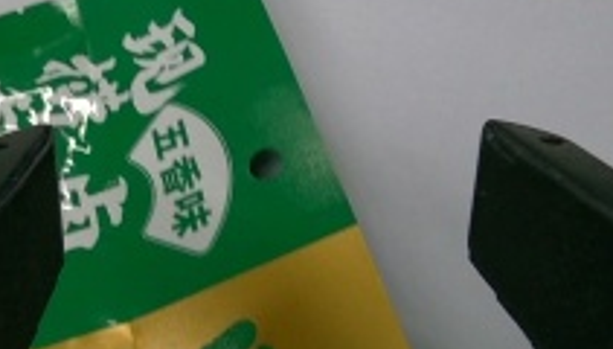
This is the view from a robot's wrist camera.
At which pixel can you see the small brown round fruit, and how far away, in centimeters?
No small brown round fruit in this image.
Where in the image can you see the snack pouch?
(181, 207)
